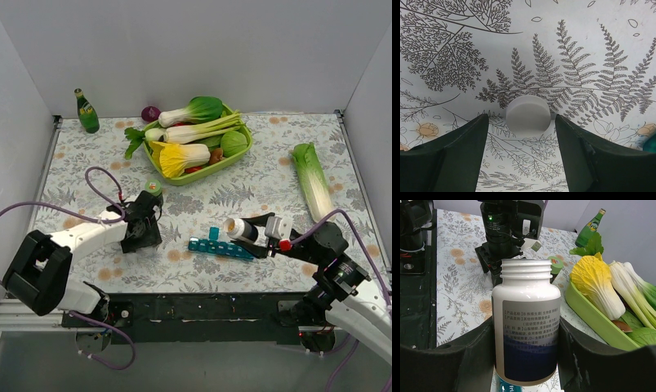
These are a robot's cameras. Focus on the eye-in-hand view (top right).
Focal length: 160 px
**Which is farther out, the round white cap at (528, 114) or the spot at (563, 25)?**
round white cap at (528, 114)

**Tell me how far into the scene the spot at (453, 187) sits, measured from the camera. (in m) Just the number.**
0.08

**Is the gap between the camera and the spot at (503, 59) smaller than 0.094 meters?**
No.

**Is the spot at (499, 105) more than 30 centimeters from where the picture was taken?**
No.

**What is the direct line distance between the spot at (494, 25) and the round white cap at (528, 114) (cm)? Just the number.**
7

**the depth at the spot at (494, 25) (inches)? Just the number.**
4

